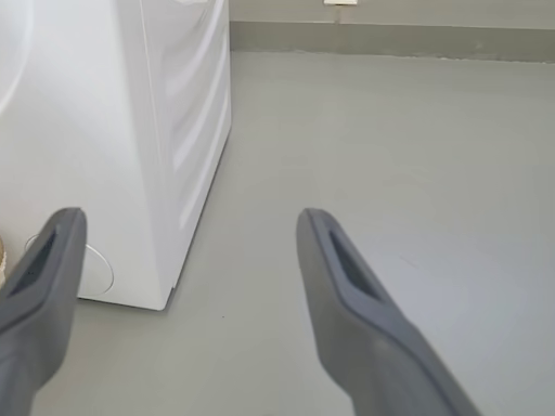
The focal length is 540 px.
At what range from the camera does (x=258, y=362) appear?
598mm

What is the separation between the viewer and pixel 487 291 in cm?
68.8

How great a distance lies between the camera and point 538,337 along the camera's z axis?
64.2cm

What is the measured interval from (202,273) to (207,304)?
50 millimetres

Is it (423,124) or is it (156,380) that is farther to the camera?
(423,124)

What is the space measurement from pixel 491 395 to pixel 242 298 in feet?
0.867

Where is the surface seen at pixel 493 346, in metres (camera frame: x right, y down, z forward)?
(0.221, 0.141, 0.632)

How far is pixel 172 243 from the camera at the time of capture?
0.614 metres

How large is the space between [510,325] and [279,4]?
2.669 feet

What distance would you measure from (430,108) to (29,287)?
3.239ft

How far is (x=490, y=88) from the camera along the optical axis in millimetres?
1054

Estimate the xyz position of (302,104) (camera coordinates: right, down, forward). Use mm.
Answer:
(48, -191, 1008)

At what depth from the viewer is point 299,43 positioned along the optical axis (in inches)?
45.42

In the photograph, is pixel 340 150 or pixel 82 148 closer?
pixel 82 148

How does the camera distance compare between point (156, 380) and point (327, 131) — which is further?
point (327, 131)

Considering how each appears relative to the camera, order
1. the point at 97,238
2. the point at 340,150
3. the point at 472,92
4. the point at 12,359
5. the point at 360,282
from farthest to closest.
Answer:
the point at 472,92, the point at 340,150, the point at 97,238, the point at 360,282, the point at 12,359

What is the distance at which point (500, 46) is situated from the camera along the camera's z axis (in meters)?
1.120

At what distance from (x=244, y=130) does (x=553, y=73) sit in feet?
1.992

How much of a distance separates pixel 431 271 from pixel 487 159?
0.879ft

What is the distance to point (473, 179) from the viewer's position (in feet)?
2.777

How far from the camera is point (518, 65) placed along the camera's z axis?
1.120 m

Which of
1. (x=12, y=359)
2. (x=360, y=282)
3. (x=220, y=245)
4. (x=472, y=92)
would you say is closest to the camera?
(x=12, y=359)

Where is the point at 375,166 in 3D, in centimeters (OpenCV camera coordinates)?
(14.8, -6.6, 86.8)
